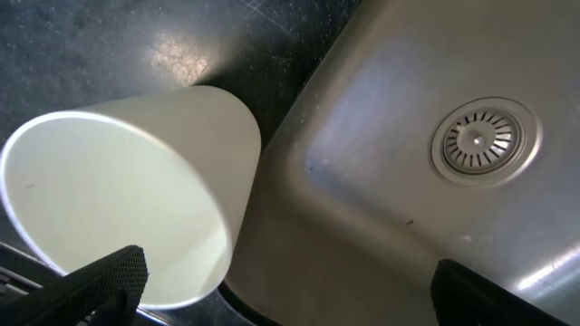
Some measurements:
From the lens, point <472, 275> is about 81 millimeters away.
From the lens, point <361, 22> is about 142 millimeters away.
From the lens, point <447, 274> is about 90 millimeters away.
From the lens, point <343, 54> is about 150 millimeters away.
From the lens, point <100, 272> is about 75 millimeters away.
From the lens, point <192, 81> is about 163 millimeters away.
